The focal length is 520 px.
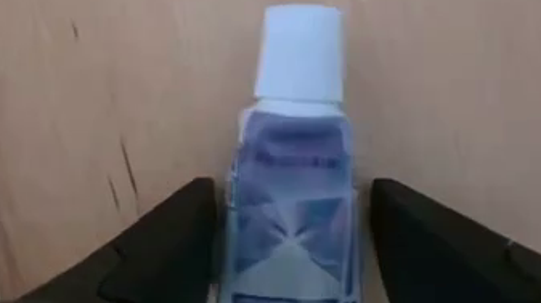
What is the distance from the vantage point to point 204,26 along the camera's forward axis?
101mm

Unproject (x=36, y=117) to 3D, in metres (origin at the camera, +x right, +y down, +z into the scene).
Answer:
(-0.046, -0.007, 0.100)

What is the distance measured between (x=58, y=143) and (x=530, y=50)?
96mm

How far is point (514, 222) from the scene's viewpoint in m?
0.105

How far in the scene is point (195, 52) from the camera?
10.1 centimetres

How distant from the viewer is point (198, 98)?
10.2 cm

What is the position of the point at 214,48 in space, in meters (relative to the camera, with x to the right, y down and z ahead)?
(-0.011, -0.020, 0.102)

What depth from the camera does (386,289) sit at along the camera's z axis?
100 millimetres

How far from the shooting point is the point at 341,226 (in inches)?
3.35

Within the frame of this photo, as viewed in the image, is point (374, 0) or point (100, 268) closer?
point (100, 268)

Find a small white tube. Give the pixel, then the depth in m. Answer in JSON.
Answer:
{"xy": [289, 230], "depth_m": 0.084}

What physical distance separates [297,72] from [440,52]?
3.7 cm

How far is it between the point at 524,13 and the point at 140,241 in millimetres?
86

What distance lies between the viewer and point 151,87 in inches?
3.97

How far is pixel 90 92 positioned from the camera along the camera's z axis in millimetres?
100

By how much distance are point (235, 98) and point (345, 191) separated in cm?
3.1

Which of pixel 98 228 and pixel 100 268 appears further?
pixel 98 228
